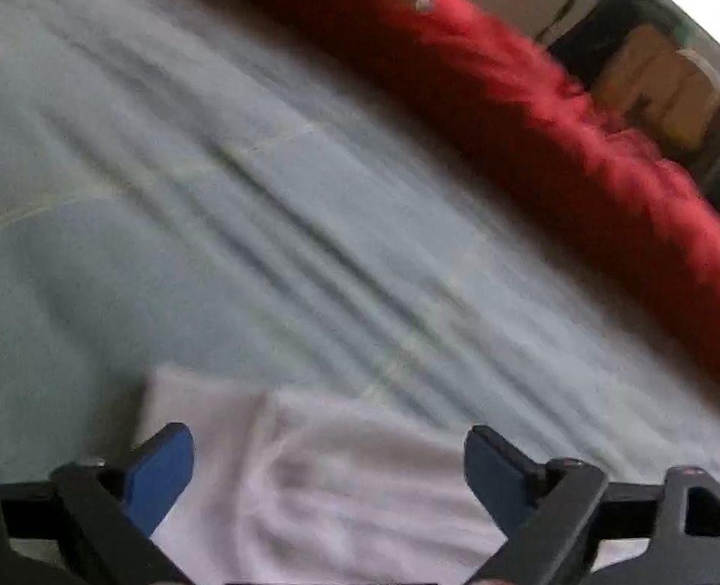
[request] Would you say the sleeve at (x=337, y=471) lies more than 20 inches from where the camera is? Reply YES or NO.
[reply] NO
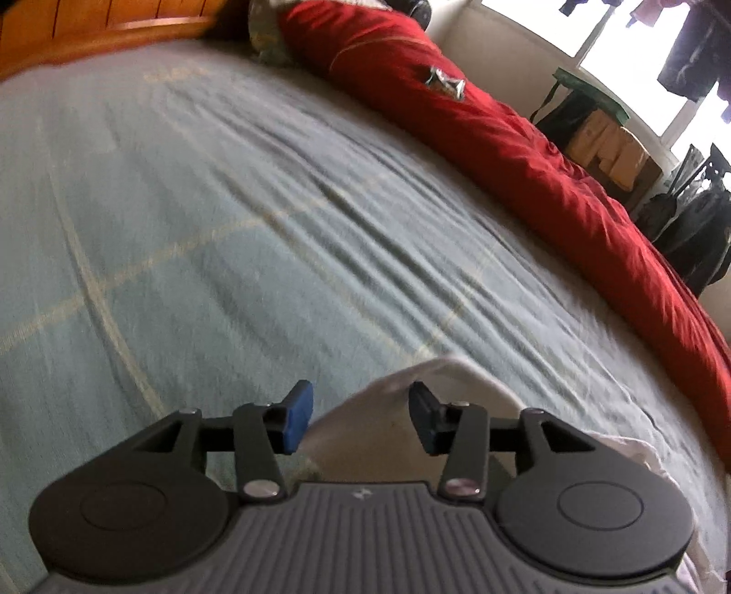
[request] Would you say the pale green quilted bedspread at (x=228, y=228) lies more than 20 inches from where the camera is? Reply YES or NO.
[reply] NO
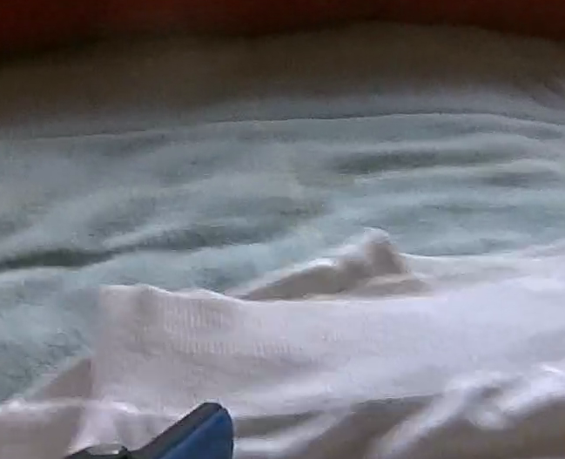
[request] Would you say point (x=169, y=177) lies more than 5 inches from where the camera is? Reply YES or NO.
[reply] YES
